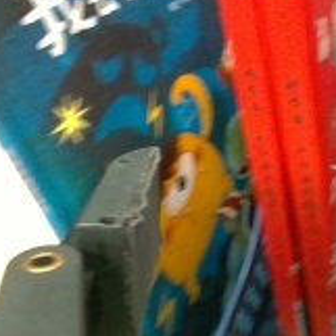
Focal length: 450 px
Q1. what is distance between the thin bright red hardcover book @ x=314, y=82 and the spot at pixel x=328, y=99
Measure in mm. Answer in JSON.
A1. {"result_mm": 20}

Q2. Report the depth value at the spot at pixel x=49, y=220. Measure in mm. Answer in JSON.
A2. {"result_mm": 169}

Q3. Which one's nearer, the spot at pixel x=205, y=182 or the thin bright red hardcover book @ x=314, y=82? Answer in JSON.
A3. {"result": "thin bright red hardcover book @ x=314, y=82"}

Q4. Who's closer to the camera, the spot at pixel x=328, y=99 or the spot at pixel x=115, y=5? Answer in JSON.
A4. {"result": "spot at pixel x=328, y=99"}

